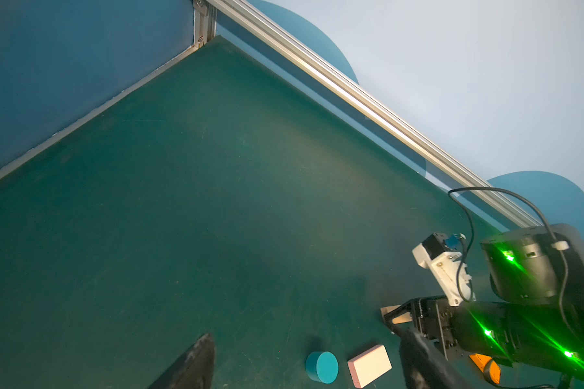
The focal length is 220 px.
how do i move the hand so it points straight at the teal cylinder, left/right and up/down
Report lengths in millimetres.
17 mm right, 175 mm down
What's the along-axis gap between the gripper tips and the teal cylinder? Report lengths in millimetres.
90 mm
